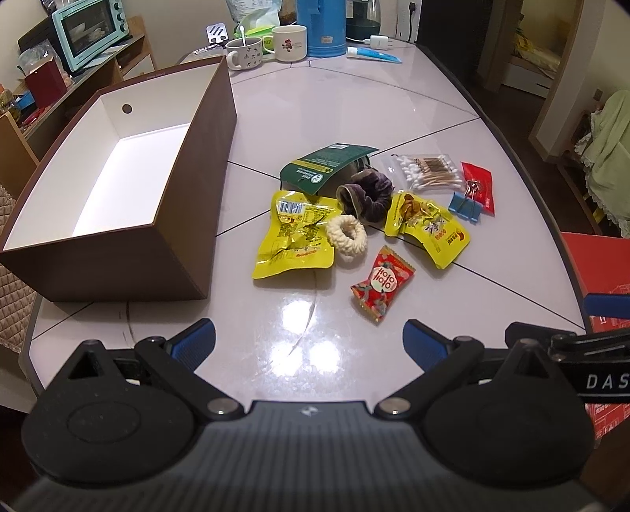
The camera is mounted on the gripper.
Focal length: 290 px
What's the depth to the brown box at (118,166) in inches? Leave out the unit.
15.8

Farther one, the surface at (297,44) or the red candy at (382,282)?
surface at (297,44)

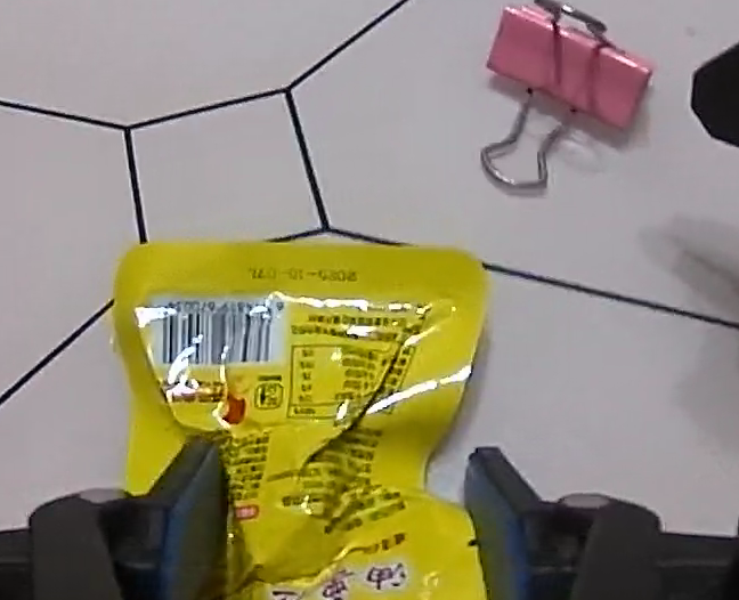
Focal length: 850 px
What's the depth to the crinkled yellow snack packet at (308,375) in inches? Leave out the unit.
6.5

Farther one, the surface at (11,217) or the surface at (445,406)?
surface at (11,217)

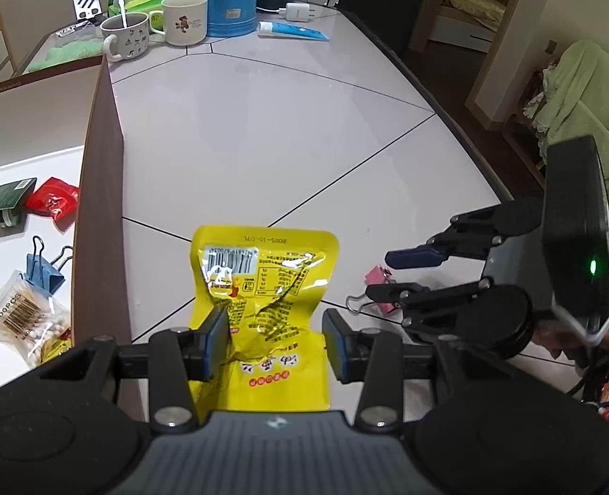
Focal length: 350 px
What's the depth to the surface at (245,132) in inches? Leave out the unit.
16.1

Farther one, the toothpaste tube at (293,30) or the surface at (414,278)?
toothpaste tube at (293,30)

